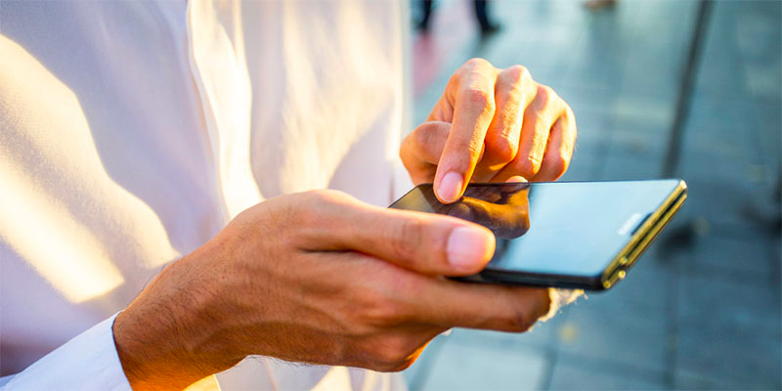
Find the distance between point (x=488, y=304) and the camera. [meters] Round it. 0.37 meters
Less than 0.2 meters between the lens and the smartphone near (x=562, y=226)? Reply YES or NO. NO
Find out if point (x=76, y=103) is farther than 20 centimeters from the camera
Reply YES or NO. YES
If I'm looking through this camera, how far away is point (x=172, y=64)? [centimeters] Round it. 47 centimeters
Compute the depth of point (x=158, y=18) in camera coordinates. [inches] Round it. 18 inches
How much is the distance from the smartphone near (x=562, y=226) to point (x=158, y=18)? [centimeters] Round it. 24 centimeters
